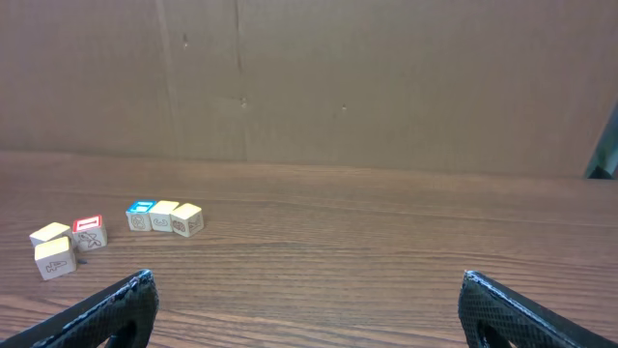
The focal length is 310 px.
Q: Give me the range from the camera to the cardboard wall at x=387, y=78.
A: Maybe 0.557 m.
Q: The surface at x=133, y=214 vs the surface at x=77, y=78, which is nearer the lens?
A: The surface at x=133, y=214 is closest.
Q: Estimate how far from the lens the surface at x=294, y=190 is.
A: Roughly 0.537 m.
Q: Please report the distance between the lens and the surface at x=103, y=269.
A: Looks like 0.359 m.
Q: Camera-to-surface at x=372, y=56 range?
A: About 0.543 m from the camera.
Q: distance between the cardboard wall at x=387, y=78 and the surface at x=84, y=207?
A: Roughly 0.542 m.
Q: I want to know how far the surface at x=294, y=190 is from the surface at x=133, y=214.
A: Roughly 0.245 m in a straight line.
